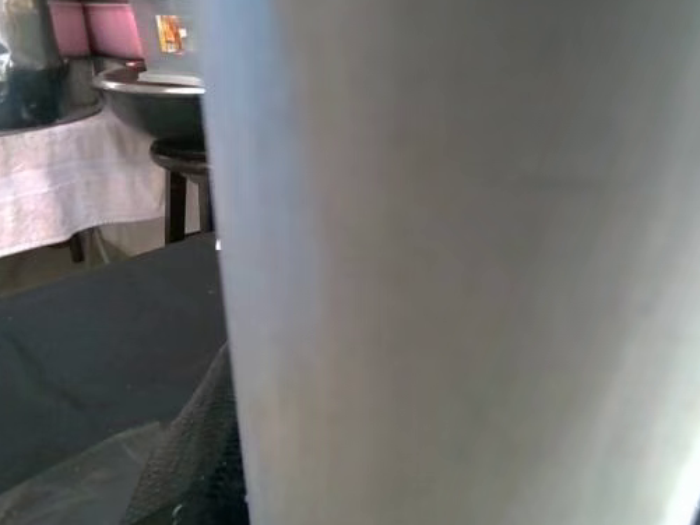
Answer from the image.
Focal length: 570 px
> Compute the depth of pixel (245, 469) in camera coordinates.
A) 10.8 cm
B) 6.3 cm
B)
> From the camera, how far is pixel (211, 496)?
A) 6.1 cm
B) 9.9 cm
A)
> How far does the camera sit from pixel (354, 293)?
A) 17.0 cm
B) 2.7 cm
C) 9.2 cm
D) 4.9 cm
D)
